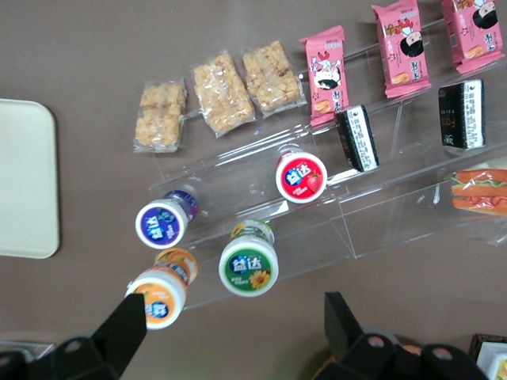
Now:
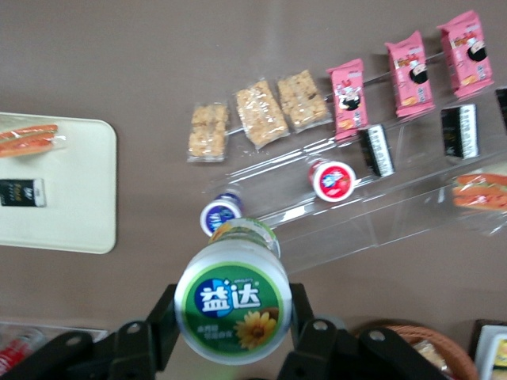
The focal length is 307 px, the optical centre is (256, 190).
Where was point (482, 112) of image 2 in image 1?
[490, 93]
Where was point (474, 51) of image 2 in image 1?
[482, 14]
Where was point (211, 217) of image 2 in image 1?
[147, 221]
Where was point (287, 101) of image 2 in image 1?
[254, 79]
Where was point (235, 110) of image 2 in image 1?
[193, 90]
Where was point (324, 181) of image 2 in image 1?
[288, 177]
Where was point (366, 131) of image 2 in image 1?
[344, 113]
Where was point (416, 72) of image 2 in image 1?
[409, 42]
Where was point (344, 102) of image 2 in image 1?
[321, 79]
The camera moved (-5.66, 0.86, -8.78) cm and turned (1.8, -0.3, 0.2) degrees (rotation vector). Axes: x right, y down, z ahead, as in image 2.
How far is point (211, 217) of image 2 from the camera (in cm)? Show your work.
Same point in image 1: (147, 221)
Lens distortion: small
Corrected for the turn = (147, 221) rotated by (-1.8, 0.3, -0.2) degrees = (149, 231)
Shift in x = 149 - 211 = -62 px
Pixels from centre = 149 - 256 = -107 px
Depth = (focal length · move right - pixels from centre · move ahead) / shift = (307 · (-5.66) - (-107) · (-8.78)) / (-62) = (-1737.62 - 939.46) / (-62) = -2677.08 / (-62) = 43.2 cm
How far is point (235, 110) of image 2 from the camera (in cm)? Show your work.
Same point in image 1: (193, 90)
Lens distortion: small
Corrected for the turn = (193, 90) rotated by (-1.8, 0.3, -0.2) degrees = (195, 101)
Shift in x = 195 - 235 = -40 px
Pixels from centre = 195 - 256 = -61 px
Depth = (focal length · move right - pixels from centre · move ahead) / shift = (307 · (-5.66) - (-61) · (-8.78)) / (-40) = (-1737.62 - 535.58) / (-40) = -2273.2 / (-40) = 56.8 cm
